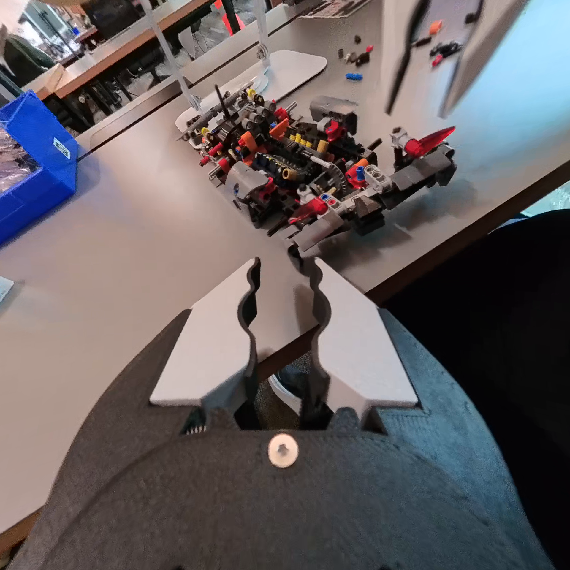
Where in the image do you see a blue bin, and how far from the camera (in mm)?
(33, 166), 373 mm

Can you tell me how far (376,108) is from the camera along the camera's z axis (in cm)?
24.9

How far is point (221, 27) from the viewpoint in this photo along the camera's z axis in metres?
3.828

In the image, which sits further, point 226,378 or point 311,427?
point 311,427

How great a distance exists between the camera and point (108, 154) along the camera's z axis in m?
0.448

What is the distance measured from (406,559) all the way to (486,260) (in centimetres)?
31.0

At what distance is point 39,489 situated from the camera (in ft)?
0.529

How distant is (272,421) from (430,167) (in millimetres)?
882

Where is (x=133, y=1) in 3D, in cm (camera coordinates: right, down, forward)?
(-164.7, -308.9, 260.5)

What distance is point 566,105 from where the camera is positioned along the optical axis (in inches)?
6.89

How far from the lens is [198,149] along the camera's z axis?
333 millimetres

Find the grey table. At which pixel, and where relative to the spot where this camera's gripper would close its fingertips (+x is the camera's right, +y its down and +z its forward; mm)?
(123, 246), offset (-186, -28, 124)

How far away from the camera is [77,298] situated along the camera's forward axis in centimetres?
25.5

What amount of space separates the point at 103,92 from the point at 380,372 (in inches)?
152.24

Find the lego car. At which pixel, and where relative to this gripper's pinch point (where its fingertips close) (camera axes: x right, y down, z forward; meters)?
(296, 172), offset (0.008, -0.071, 0.032)

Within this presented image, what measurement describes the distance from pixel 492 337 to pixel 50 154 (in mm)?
666

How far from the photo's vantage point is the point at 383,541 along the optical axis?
3.8 cm

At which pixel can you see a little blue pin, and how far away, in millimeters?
(353,76), 289 millimeters

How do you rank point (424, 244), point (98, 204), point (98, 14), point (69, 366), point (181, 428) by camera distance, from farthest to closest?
1. point (98, 14)
2. point (98, 204)
3. point (69, 366)
4. point (424, 244)
5. point (181, 428)

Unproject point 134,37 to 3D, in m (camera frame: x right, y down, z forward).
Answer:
(-0.793, -1.301, 1.259)

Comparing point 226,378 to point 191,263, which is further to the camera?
point 191,263
